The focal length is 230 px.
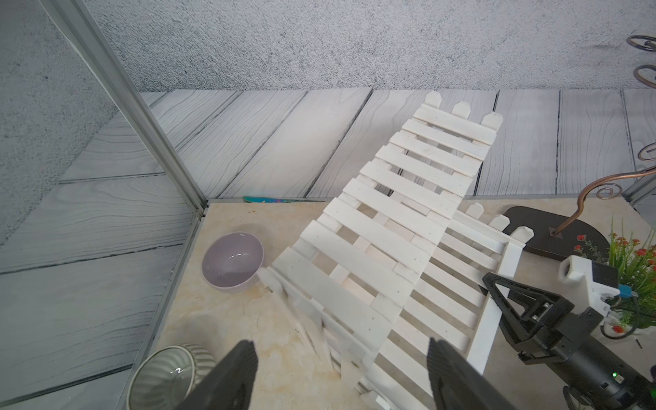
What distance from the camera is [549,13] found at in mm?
351

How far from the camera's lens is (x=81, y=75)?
0.346 meters

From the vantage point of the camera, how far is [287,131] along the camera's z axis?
0.471m

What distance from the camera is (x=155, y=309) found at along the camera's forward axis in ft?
1.511

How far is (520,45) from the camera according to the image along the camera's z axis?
38.1 cm

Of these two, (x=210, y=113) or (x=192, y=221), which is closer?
(x=210, y=113)

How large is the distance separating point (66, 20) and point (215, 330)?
1.569 ft

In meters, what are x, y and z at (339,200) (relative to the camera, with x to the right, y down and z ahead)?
(0.004, -0.015, 0.243)

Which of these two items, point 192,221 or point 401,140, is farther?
point 192,221

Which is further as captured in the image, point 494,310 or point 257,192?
point 257,192

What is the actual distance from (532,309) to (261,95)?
502 mm

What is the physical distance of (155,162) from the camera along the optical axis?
482 mm

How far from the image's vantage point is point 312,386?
0.366 m

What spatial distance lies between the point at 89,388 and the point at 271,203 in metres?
0.417

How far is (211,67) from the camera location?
0.387 metres

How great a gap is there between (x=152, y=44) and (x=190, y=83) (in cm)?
6.3

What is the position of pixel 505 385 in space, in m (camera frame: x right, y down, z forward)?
(0.274, 0.255, 0.367)

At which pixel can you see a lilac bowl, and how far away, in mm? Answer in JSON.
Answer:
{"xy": [232, 262], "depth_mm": 472}

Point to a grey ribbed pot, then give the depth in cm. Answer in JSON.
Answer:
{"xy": [170, 376], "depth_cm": 35.4}
